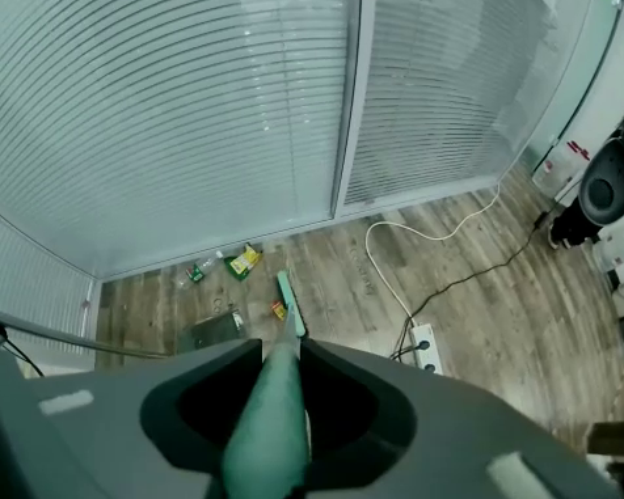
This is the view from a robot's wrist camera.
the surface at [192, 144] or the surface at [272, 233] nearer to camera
surface at [192, 144]
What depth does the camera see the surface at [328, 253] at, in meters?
0.835
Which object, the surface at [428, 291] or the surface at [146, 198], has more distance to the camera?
surface at [428, 291]
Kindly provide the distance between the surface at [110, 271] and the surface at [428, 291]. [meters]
1.461
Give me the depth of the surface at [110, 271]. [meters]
0.685
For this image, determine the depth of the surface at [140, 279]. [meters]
0.731
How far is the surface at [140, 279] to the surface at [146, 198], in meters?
0.489
